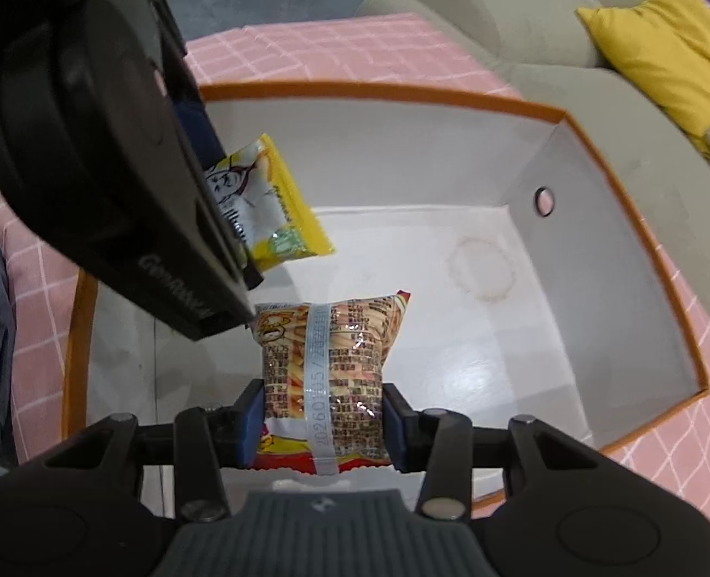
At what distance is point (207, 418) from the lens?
0.298ft

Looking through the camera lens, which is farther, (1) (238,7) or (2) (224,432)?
(1) (238,7)

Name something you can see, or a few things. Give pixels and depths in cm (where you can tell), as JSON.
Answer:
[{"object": "beige sofa", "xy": [522, 24], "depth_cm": 57.0}, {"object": "yellow cushion", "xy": [676, 52]}]

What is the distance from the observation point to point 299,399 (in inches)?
5.09

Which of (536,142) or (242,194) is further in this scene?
(536,142)

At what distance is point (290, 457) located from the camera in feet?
0.432

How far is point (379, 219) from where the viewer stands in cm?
30.9

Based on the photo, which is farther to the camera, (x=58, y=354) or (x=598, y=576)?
(x=58, y=354)

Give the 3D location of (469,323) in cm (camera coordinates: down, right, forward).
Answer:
(2.4, 8.1, 28.1)

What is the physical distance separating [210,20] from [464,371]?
153.0 cm

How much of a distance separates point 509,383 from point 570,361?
0.059m

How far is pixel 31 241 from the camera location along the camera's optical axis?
0.236 metres

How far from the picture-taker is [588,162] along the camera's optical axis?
9.46 inches

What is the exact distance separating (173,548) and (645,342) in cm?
26.1

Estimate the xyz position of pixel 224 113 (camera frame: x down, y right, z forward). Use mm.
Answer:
(-98, -71, 206)

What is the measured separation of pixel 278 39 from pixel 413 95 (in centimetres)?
29.6

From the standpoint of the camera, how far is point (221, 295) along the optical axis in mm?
88

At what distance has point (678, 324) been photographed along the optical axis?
180 millimetres
